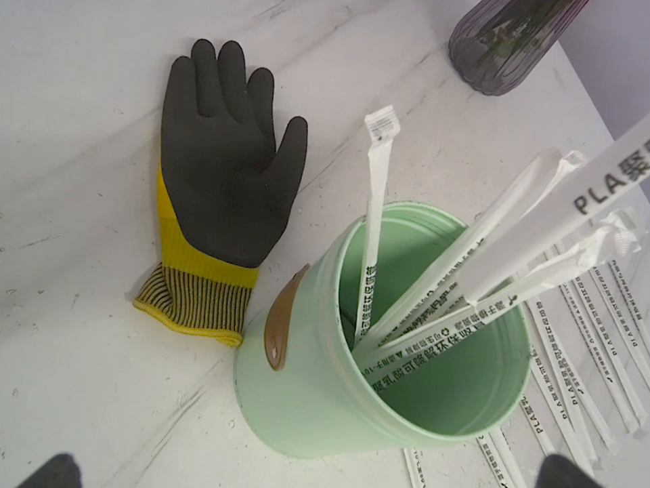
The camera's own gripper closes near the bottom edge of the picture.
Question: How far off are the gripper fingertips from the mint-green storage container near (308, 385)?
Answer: 12.5 centimeters

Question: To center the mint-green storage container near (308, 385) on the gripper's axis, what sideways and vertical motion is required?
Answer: left 0.2 centimeters, down 7.5 centimeters

